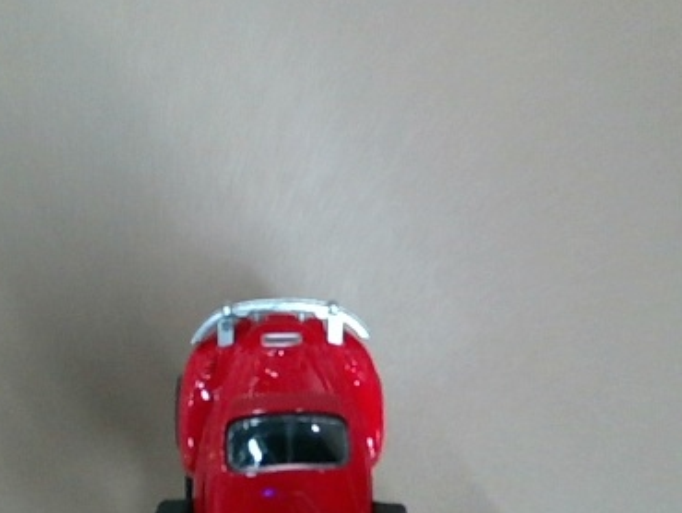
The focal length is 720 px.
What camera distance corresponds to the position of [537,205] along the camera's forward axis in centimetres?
26.5

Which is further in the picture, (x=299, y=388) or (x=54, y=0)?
(x=54, y=0)

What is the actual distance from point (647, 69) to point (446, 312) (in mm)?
120

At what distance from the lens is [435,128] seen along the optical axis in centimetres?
25.8

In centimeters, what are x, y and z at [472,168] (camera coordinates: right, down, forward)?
(4.8, -3.1, 26.0)

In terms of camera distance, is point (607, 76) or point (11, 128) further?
point (607, 76)

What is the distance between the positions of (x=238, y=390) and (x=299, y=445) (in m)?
0.021

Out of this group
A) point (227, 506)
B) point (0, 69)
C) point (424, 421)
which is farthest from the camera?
point (424, 421)

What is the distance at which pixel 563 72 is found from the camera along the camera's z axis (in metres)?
0.266

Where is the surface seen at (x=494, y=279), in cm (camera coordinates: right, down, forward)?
(5.6, 0.9, 26.2)

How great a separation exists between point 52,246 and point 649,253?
0.711 feet

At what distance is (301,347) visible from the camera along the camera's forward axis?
0.165m

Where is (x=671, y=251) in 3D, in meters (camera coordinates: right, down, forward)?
(0.127, -0.002, 0.274)

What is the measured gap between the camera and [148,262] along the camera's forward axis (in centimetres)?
24.2

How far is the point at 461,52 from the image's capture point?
0.259 metres

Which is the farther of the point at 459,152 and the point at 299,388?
the point at 459,152

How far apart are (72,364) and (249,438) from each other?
0.400 ft

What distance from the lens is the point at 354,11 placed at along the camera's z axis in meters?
0.253

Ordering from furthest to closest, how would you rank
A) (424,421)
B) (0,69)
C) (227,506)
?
(424,421)
(0,69)
(227,506)

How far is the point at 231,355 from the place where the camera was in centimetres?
16.7

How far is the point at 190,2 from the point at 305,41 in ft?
0.133

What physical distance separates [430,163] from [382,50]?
1.69 inches

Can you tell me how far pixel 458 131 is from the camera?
25.9cm
